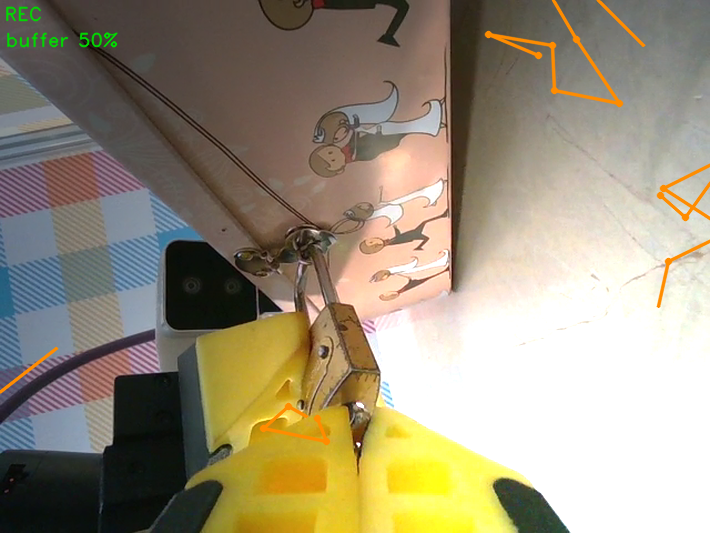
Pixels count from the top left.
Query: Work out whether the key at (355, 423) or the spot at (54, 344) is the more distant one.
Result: the spot at (54, 344)
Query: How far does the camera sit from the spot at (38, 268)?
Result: 75.7 centimeters
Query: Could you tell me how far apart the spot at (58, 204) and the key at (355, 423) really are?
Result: 87.6 centimeters
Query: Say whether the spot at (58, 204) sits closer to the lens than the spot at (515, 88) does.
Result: no
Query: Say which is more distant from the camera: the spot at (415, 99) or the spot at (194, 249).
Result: the spot at (194, 249)
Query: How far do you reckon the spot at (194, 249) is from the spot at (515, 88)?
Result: 14.7 centimeters
